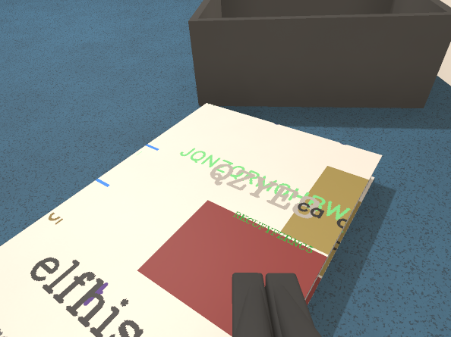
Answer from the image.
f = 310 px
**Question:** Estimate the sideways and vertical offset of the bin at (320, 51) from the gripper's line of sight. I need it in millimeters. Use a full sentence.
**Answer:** The end effector points straight at the bin after shifting 50 millimeters right and 87 millimeters up.

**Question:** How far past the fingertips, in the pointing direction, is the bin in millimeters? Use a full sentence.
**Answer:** The forward offset of the bin from the gripper's fingertips along the gripper's pointing direction is 145 millimeters.

